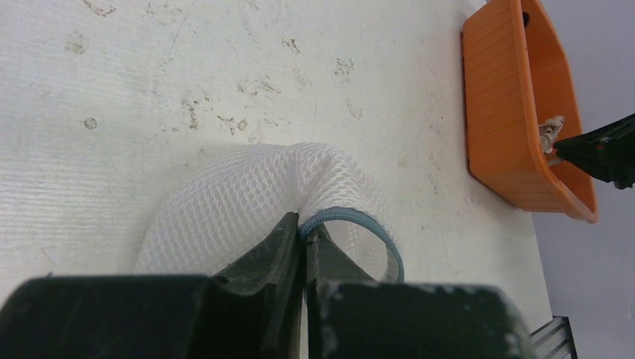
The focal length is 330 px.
The z-distance from the camera to pixel 547,22 is 59.2 cm.
Comparing pixel 598,282 and pixel 622,158, the smaller distance from the camera belongs to pixel 622,158.
Between pixel 544,321 and pixel 439,192, the one that lies farther from the camera is pixel 544,321.
Relative to the camera, pixel 561,92 sits at a depth of 63.9 cm.
